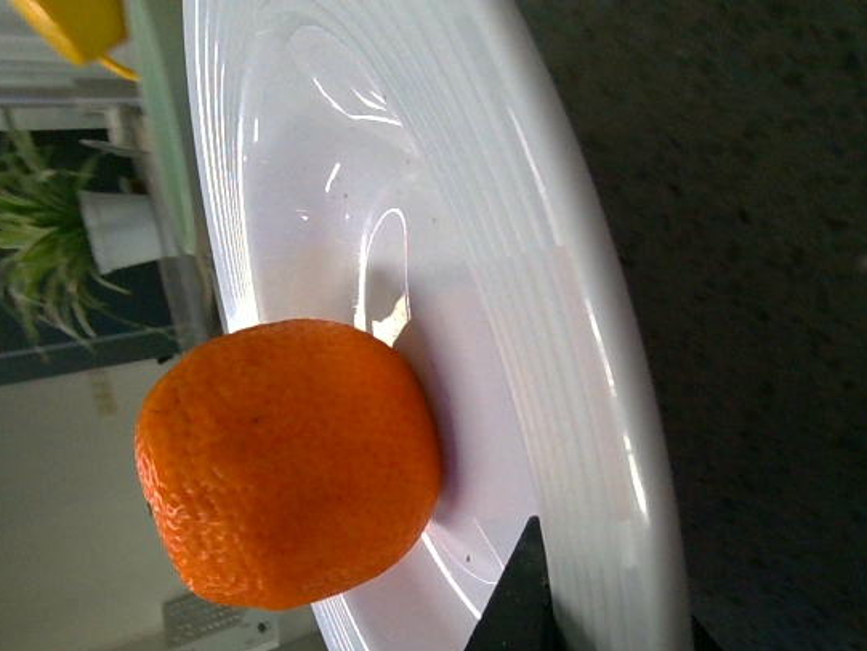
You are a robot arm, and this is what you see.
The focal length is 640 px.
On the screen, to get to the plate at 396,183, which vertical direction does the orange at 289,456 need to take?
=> up
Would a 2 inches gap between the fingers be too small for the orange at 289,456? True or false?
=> true
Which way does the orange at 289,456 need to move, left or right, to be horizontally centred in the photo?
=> right
